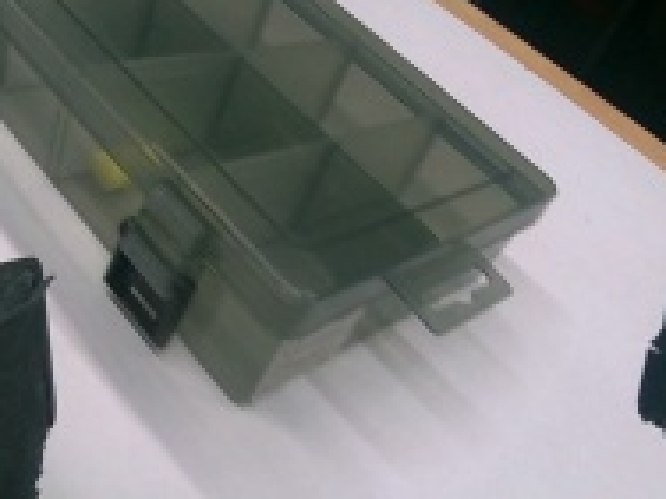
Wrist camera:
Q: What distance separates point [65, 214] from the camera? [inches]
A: Roughly 9.0 in.
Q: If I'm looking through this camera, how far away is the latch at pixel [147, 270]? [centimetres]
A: I'd estimate 19.3 cm.
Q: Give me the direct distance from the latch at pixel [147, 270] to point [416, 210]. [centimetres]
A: It's about 7.8 cm.
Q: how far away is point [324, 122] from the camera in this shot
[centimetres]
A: Looks like 31.8 cm.
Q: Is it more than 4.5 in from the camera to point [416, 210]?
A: Yes.
